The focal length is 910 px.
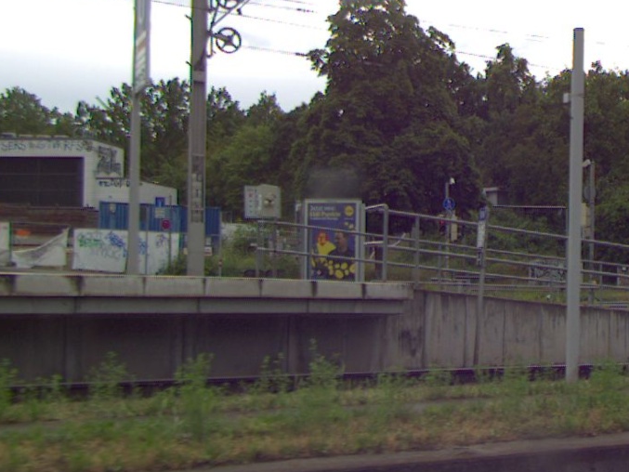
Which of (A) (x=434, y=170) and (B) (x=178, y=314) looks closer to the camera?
(B) (x=178, y=314)

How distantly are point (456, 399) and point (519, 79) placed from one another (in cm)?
5921

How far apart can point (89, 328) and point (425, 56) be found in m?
32.7

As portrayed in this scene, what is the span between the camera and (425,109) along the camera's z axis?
40521mm

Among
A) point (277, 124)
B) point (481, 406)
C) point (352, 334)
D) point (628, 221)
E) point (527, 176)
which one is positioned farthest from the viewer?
point (277, 124)

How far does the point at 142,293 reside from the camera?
31.7 ft

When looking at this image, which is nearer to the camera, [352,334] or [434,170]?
[352,334]

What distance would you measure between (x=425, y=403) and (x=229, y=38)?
1577cm

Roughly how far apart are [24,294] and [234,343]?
2356mm

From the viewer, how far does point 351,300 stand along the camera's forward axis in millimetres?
10523

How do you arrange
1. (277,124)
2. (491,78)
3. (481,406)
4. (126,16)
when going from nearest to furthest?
(481,406) → (126,16) → (491,78) → (277,124)

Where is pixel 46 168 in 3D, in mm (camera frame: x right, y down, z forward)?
(-18686, -4642, 70032)

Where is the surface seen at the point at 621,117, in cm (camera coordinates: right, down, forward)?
(2147, -806, 6174)

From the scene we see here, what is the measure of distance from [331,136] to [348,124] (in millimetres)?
947

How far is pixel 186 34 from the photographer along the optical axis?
20.4 m

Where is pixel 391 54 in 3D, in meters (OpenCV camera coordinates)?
(3.41, -7.56, 39.80)

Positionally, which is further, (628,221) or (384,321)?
(628,221)

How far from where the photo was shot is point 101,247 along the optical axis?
42600 mm

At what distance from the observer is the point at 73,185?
216ft

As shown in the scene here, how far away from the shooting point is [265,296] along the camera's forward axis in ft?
33.3

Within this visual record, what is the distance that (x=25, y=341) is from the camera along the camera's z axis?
9853mm

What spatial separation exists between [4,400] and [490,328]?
7.33 m

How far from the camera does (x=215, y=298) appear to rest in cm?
995
